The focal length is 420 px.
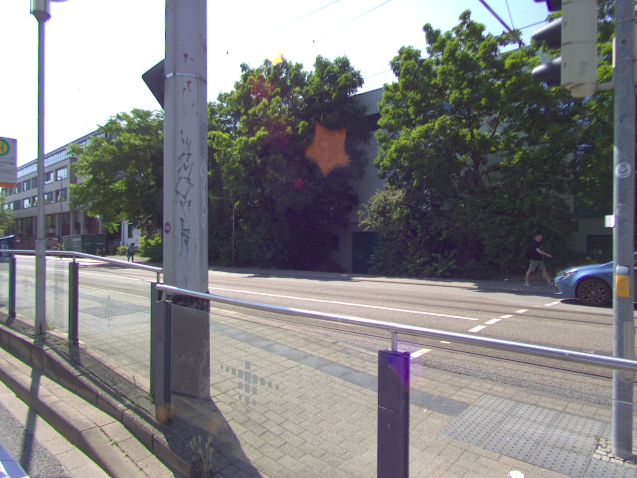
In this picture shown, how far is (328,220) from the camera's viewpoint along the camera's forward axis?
25312mm

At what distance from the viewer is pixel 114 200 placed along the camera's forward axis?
33.3 metres

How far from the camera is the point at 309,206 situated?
2260cm

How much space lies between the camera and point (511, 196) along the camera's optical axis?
1520 cm

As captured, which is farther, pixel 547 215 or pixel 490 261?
pixel 490 261

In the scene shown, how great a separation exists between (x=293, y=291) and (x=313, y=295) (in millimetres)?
1180

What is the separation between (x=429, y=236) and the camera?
17.2m

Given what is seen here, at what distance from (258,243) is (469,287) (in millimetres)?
14385

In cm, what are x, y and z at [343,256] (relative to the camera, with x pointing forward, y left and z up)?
(2824, -169, -118)

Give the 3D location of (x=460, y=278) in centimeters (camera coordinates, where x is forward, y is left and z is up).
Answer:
(1643, -560, -152)

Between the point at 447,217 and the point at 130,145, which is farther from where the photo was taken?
the point at 130,145

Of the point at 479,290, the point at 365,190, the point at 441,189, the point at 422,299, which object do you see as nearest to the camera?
the point at 422,299

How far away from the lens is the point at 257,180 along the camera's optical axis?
2289cm

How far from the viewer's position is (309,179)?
23109mm

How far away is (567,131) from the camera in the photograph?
43.4 feet

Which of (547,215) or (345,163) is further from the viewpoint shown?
(345,163)

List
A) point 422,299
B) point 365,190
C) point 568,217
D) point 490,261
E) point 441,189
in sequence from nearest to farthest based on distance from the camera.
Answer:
point 422,299 < point 568,217 < point 441,189 < point 490,261 < point 365,190

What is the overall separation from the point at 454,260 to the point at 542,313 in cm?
894

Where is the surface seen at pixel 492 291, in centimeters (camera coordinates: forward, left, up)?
(1339, -557, -162)

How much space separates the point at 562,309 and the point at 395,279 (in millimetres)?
9282

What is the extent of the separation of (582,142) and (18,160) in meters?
17.0

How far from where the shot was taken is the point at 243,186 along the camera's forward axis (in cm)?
2205

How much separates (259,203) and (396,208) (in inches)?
443
